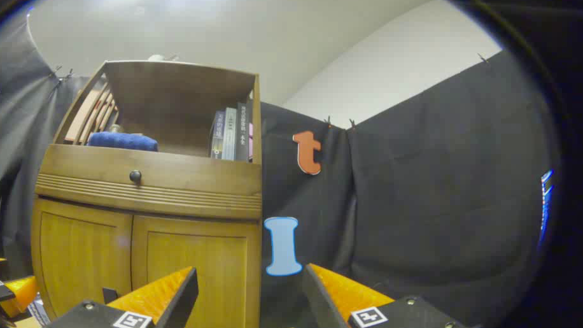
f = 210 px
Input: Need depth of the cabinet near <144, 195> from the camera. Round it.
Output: roughly 31 cm
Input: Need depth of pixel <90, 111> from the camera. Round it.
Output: roughly 42 cm
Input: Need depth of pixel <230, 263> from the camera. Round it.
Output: roughly 34 cm
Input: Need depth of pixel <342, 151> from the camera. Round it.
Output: roughly 122 cm
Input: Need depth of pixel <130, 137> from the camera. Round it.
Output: roughly 36 cm
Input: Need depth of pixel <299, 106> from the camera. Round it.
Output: roughly 228 cm
